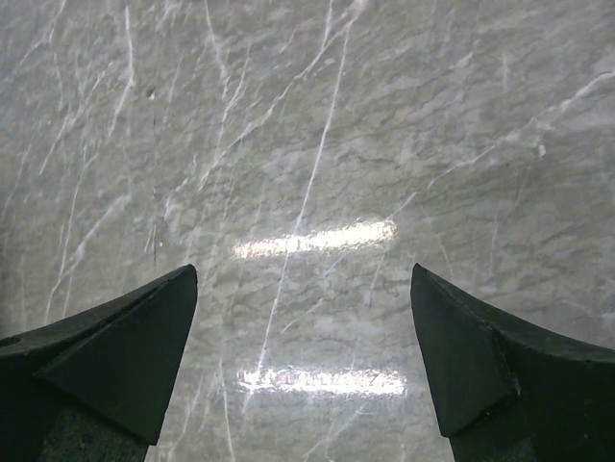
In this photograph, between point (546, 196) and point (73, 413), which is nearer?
point (73, 413)

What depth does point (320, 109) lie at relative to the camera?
311 millimetres

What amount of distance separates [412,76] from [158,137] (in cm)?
25.7

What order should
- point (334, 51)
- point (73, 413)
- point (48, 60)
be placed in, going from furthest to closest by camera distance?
point (48, 60), point (334, 51), point (73, 413)

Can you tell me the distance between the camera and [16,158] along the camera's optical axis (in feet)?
1.608

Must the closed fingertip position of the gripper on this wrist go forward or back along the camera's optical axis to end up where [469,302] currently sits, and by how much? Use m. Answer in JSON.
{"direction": "back", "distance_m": 0.045}

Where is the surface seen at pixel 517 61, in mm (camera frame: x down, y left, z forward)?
(-113, -137, 253)

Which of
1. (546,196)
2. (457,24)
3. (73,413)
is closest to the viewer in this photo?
(73,413)

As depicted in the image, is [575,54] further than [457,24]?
No

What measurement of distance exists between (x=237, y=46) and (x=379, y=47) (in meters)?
0.140

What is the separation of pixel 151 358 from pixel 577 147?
0.855ft

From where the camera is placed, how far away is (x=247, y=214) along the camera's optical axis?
0.330 meters

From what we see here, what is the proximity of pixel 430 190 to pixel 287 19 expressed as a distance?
0.203 metres

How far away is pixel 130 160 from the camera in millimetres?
399

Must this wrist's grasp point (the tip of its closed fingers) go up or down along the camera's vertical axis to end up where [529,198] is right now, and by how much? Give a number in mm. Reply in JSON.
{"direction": "up", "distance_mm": 38}

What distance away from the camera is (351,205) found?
29.1 cm

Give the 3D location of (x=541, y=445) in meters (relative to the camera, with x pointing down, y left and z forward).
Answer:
(0.038, -0.040, 0.066)

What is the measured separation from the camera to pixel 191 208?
356 millimetres

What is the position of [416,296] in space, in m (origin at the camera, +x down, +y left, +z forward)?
(0.025, -0.038, 0.140)

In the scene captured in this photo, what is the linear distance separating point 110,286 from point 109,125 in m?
0.178

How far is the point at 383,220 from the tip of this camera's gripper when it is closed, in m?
0.143

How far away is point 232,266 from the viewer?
0.330 m

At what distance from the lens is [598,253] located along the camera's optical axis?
0.223 m

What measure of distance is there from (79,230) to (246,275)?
0.764 ft

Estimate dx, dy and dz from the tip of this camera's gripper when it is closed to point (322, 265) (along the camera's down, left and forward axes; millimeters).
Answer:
(10, -11, 146)

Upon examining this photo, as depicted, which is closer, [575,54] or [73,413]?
[73,413]

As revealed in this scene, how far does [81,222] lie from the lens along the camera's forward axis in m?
0.422
